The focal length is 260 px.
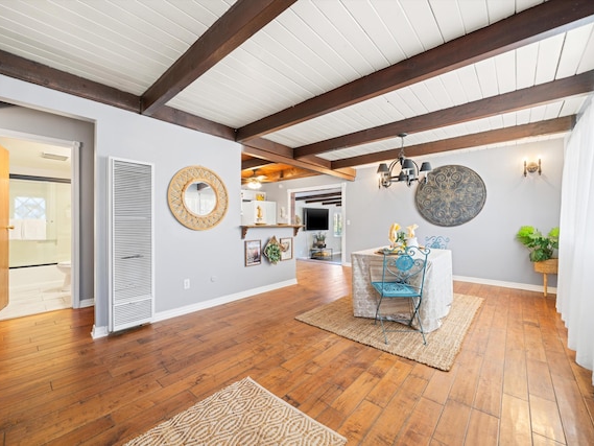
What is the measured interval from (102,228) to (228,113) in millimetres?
1970

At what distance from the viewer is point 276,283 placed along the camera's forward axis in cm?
447

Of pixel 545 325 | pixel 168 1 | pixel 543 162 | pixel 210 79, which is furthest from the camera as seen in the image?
pixel 543 162

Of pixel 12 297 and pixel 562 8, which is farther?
pixel 12 297

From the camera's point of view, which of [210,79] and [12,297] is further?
[12,297]

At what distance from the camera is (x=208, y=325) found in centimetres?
285

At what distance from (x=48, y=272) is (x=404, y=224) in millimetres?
7449

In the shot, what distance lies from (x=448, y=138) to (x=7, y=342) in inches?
245

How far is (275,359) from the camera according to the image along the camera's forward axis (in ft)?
7.12

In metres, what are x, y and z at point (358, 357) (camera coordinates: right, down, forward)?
(0.53, 1.17, 2.23)

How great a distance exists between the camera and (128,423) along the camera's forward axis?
1.45 metres

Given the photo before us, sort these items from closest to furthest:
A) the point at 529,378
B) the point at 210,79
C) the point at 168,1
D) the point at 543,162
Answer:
the point at 168,1
the point at 529,378
the point at 210,79
the point at 543,162

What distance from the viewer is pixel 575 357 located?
222cm

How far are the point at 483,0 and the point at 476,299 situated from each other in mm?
3728

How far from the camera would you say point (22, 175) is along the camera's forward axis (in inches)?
197

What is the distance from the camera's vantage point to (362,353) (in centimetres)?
231

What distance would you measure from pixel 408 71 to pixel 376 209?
418 cm

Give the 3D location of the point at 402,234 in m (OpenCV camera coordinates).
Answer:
(1.34, 0.15, 3.32)

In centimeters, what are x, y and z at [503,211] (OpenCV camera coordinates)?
(365, -20, 468)

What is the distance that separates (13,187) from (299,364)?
6.97 meters

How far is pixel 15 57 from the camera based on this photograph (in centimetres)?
205

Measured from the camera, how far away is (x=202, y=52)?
1859 mm

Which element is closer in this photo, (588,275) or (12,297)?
(588,275)
